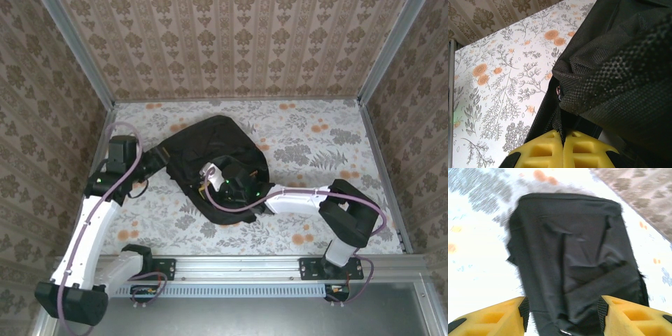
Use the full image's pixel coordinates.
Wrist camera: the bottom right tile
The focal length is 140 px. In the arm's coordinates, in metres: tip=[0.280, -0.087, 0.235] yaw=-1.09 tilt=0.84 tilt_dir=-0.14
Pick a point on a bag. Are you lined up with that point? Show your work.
Bag: at (571, 245)
Going straight down, the gripper lands at: (503, 287)
Offset right in the image ≈ 0.096 m
Offset up in the image ≈ 0.078 m
Image right, in the arm's axes = (cos(yaw), sin(yaw)) = (cos(-1.09), sin(-1.09)) = (0.462, -0.887)
Image up, in the arm's axes = (-sin(yaw), cos(yaw)) = (0.887, 0.462)
Move = offset right × image right + offset up × image up = 0.096 × (0.462, -0.887) + 0.078 × (0.887, 0.462) = (0.114, -0.049) m
Target = tip + move = (0.280, -0.087) + (0.114, -0.049) = (0.394, -0.136) m
Length of the move = √(0.114² + (-0.049)²) = 0.124 m
Lined up (within 0.02 m)? 0.124 ≥ 0.02, so no
